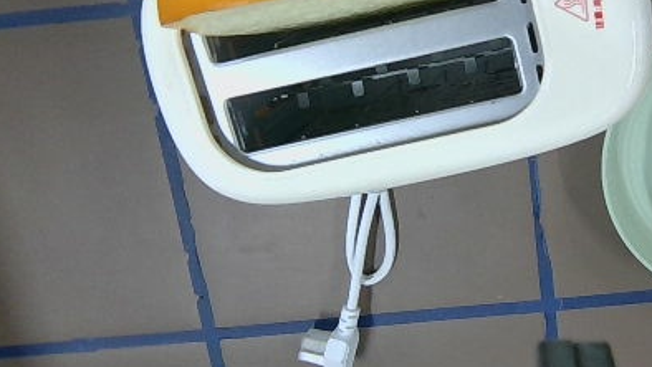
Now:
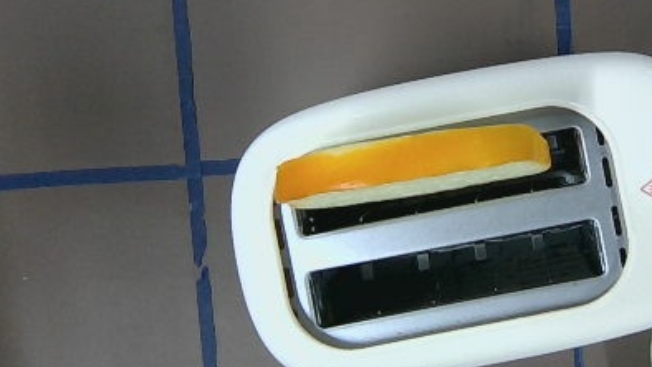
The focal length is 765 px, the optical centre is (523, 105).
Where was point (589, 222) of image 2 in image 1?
[507, 40]
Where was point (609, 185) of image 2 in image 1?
[524, 1]
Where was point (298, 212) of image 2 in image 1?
[210, 40]
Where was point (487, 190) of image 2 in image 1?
[400, 11]
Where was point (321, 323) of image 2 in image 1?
[245, 148]
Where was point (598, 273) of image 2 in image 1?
[516, 91]
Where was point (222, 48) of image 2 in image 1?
out of view
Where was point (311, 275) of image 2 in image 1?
[231, 101]
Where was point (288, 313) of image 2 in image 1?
[209, 139]
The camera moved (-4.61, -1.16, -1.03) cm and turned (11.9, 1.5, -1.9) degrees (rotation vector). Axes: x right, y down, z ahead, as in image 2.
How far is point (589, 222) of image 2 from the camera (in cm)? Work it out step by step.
In image 1: (507, 40)
Lens distortion: small
Corrected for the turn = (507, 40) rotated by (-11.9, -1.5, 1.9) degrees = (486, 199)
Shift in x = 486 − 589 = -103 px
Pixels from centre = 486 − 523 = -37 px
Depth = (focal length × move right − pixels from centre × move ahead) / shift = (765 × (-4.61) − (-37) × (-1.03)) / (-103) = (-3526.65 − 38.11) / (-103) = -3564.76 / (-103) = 34.6 cm
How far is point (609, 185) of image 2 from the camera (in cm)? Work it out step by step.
In image 1: (524, 1)
Lens distortion: small
Corrected for the turn = (524, 1) rotated by (-11.9, -1.5, 1.9) degrees = (505, 160)
Shift in x = 505 − 609 = -104 px
Pixels from centre = 505 − 523 = -18 px
Depth = (focal length × move right − pixels from centre × move ahead) / shift = (765 × (-4.61) − (-18) × (-1.03)) / (-104) = (-3526.65 − 18.54) / (-104) = -3545.19 / (-104) = 34.1 cm
